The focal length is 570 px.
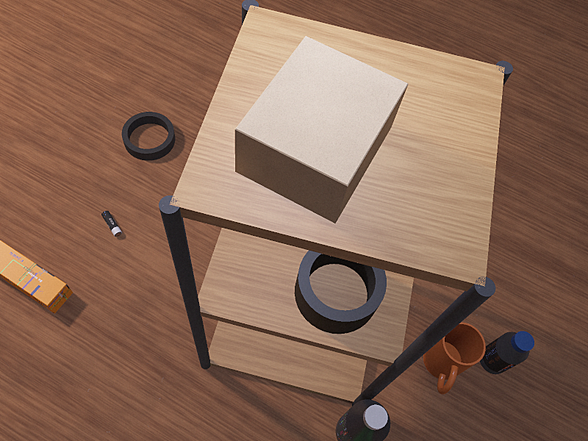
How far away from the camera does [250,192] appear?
44.7cm

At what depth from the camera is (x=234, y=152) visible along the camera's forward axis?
46.3 cm

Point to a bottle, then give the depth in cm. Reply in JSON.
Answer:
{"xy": [507, 351], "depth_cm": 85.9}

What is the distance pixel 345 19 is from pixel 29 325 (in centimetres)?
90.7

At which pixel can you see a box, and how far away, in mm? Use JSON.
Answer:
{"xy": [317, 127], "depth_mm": 410}

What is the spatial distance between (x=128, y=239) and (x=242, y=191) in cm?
59.9

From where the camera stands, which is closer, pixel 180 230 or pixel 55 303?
pixel 180 230

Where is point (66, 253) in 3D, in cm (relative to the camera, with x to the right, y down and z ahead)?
(-38.9, 5.7, 96.7)

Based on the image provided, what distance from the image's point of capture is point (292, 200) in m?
0.44

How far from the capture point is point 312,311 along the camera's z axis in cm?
63.2

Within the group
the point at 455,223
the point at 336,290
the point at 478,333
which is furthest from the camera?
the point at 478,333

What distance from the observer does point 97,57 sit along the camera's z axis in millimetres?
1169

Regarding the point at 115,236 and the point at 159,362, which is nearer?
the point at 159,362

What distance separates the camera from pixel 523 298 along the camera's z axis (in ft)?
3.29

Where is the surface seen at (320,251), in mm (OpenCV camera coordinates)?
(20, 24, 443)

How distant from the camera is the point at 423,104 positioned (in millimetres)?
504

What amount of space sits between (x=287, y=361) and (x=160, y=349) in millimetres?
204

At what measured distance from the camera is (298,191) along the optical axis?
428mm

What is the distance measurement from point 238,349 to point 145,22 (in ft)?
2.46
